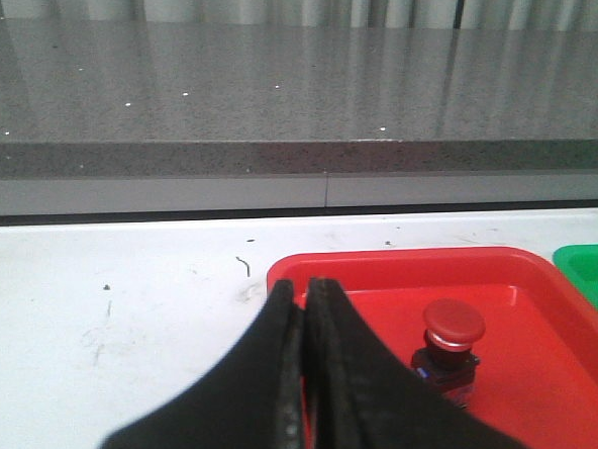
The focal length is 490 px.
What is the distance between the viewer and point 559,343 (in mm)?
403

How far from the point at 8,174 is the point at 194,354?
0.288 metres

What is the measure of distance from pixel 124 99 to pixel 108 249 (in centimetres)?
20.8

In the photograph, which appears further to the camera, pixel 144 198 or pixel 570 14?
pixel 570 14

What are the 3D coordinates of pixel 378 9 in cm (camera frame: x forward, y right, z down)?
(109.2, 17.8, -48.1)

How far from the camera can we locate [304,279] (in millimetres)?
446

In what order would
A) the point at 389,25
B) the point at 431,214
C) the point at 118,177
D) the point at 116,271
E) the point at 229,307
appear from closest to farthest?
the point at 229,307, the point at 116,271, the point at 118,177, the point at 431,214, the point at 389,25

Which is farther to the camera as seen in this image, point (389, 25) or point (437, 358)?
point (389, 25)

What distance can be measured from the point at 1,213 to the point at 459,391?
0.488m

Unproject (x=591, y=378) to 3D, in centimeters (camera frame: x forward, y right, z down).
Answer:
(37.2, 21.7, 11.4)

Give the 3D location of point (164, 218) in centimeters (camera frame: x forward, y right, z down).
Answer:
(55.8, -15.1, -0.6)

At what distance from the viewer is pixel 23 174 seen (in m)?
0.511

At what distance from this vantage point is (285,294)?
113mm

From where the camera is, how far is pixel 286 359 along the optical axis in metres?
0.086

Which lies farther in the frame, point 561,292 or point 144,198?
point 144,198

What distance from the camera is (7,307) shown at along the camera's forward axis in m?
0.429

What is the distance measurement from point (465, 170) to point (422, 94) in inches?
6.53

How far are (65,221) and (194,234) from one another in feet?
0.468

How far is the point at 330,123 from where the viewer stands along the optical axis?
56.4 centimetres

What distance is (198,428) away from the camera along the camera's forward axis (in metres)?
0.062

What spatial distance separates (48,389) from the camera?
357 millimetres

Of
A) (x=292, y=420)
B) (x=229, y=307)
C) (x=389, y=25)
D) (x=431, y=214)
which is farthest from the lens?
(x=389, y=25)
